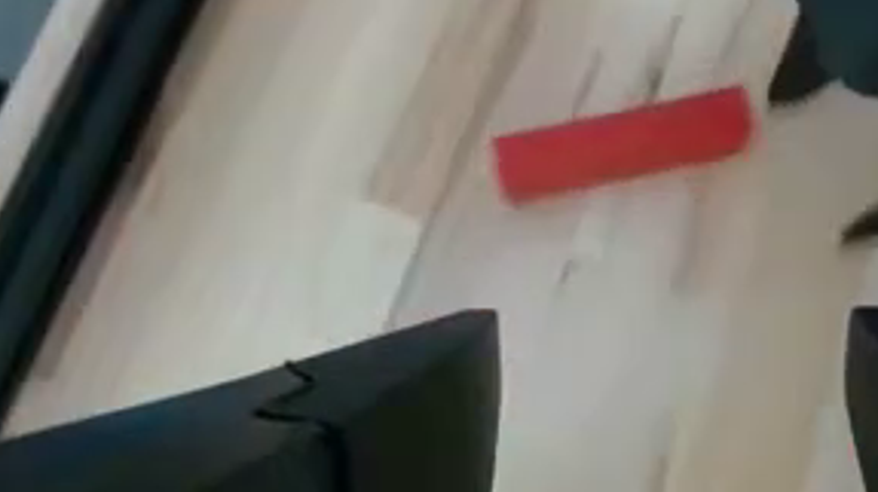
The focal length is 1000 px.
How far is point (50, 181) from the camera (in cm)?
29.4
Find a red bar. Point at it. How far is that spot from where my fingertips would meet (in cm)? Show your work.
Where the fingertips would meet: at (674, 357), depth ≈ 11.0 cm
Red bar: at (677, 132), depth ≈ 28.6 cm
Forward = object depth − fingertip depth = 28.6 − 11.0 = 17.6 cm
Right of the fingertips ≈ 1.7 cm
Down from the fingertips ≈ -3.4 cm
Distance = √(forward² + right² + down²) = √(17.6² + 1.7² + (-3.4)²) = 18.0 cm
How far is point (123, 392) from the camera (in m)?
0.291
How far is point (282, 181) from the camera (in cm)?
30.6
